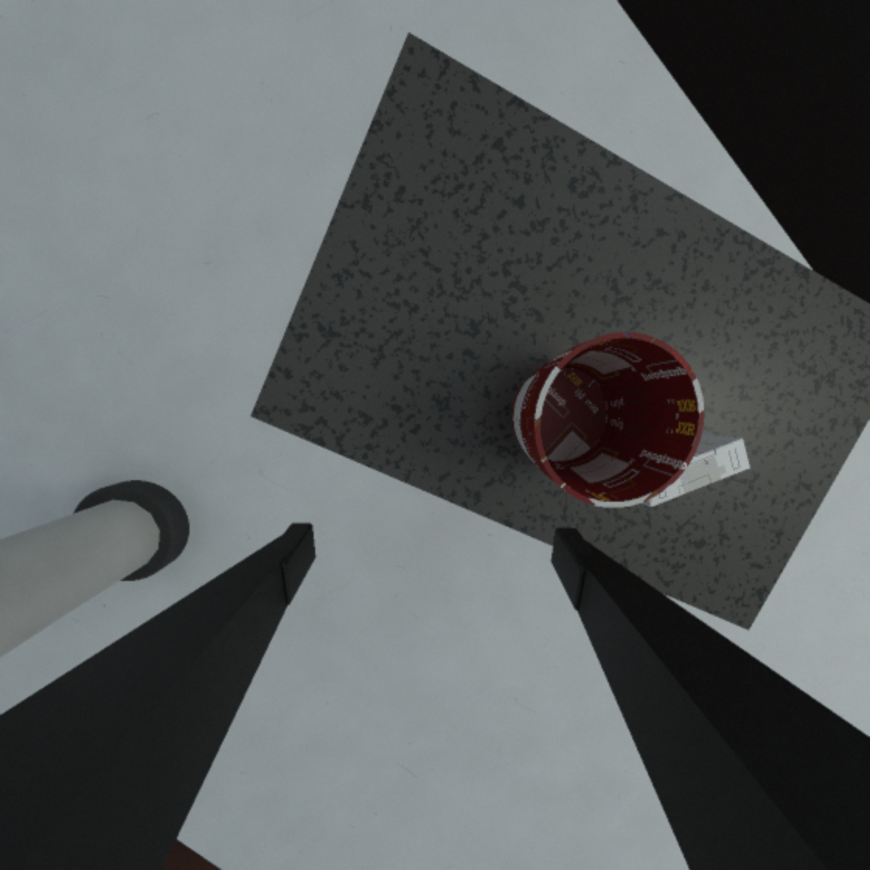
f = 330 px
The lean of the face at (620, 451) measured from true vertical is 9 deg.
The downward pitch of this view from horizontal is 82 deg.
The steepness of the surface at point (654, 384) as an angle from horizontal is 84 deg.
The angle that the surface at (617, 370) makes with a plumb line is 9 deg.
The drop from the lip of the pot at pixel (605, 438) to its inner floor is 4in.
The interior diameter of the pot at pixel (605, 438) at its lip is 5in.
